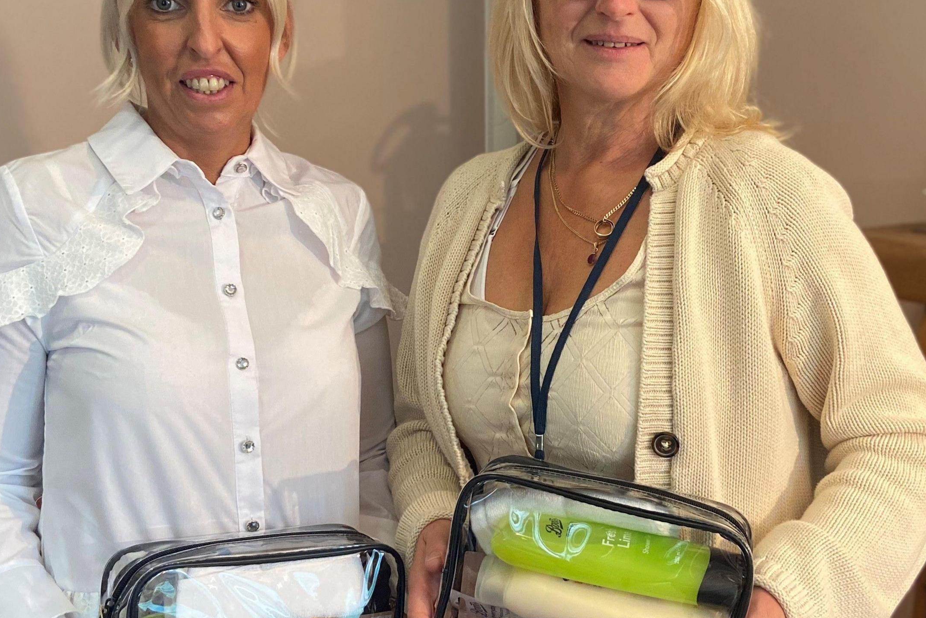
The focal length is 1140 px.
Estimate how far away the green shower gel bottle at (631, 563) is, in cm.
88.9
